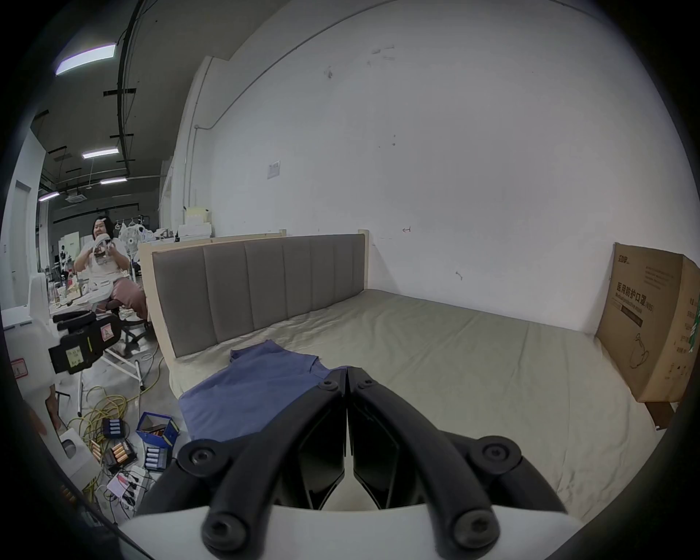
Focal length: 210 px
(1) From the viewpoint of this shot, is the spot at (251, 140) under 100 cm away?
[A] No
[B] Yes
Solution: A
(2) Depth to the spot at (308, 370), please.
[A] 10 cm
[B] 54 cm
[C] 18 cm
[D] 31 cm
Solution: B
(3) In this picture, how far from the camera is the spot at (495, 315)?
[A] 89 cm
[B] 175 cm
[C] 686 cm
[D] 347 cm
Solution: A
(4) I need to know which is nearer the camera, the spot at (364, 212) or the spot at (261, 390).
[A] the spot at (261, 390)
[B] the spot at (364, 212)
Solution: A
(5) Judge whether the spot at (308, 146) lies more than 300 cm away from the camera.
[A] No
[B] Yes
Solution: A
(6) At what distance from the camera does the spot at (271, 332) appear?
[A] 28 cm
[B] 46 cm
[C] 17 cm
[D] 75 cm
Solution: D
